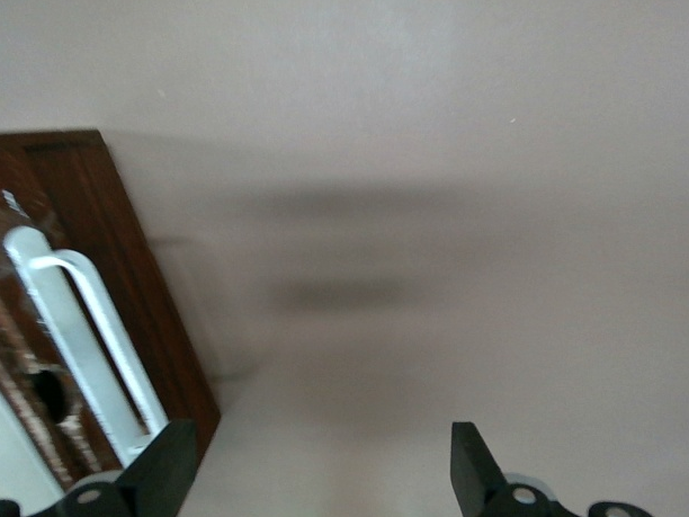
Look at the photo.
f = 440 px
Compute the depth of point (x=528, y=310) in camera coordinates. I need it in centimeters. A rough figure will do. It's 48 centimeters away.
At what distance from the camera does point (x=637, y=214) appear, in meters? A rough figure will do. Close to 0.44 meters.
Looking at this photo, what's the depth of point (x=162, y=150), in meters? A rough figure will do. It's about 0.43 meters away.
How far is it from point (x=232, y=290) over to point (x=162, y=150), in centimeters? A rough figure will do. approx 16 centimeters
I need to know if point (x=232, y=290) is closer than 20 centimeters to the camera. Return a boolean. false
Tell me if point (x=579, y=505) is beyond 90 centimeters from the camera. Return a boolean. false
